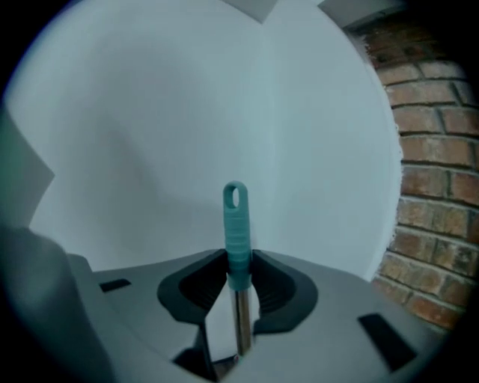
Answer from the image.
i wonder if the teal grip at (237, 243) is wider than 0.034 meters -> no
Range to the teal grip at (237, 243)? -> 9.6 centimeters
